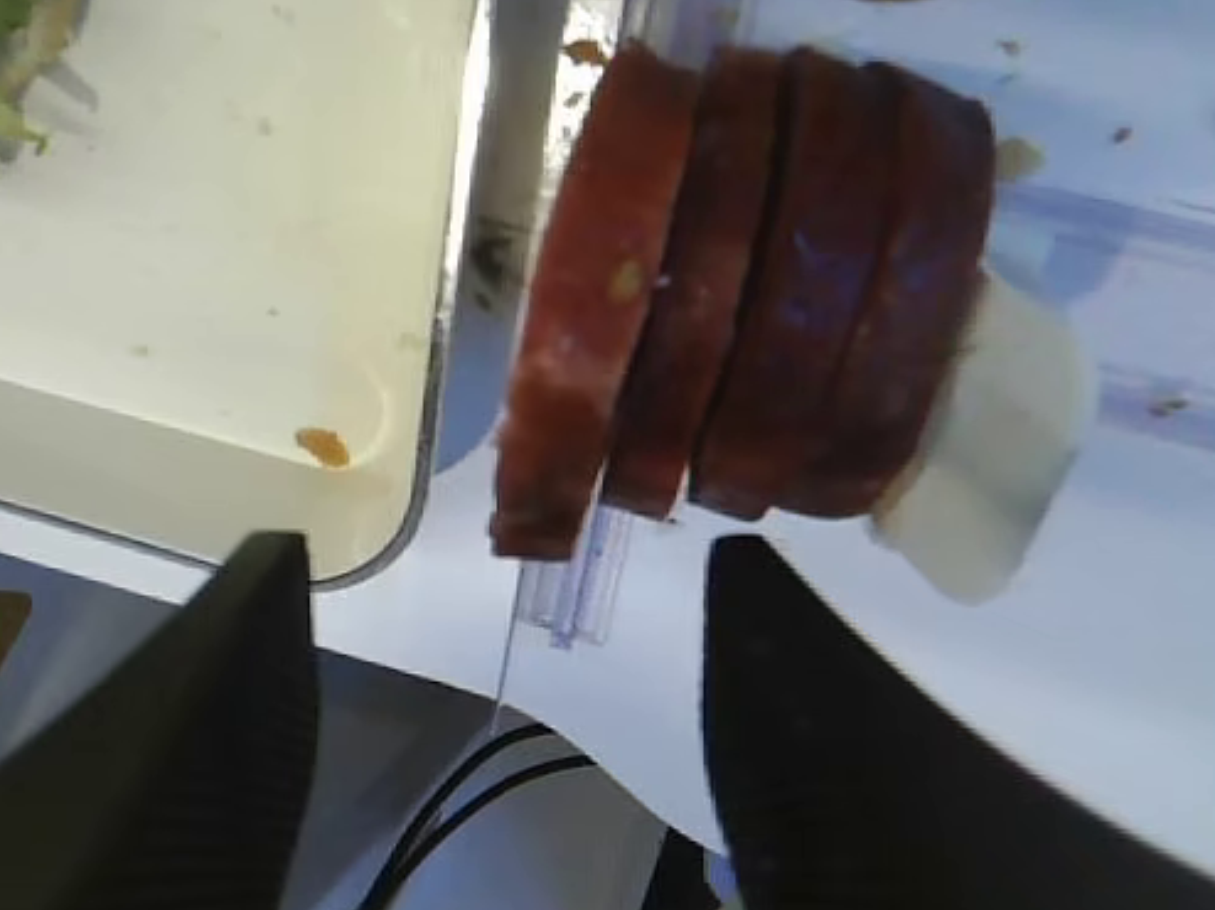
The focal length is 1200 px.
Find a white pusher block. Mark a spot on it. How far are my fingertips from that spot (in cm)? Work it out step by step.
Where the fingertips would meet: at (508, 627), depth ≈ 11.9 cm
White pusher block: at (997, 434), depth ≈ 13.8 cm
Forward = object depth - fingertip depth = 13.8 - 11.9 = 1.9 cm
Right of the fingertips ≈ 5.6 cm
Down from the fingertips ≈ -1.7 cm
Total distance = sqrt(forward^2 + right^2 + down^2) = sqrt(1.9^2 + 5.6^2 + (-1.7)^2) = 6.2 cm
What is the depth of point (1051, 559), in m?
0.205
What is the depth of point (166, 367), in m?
0.233
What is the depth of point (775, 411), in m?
0.142
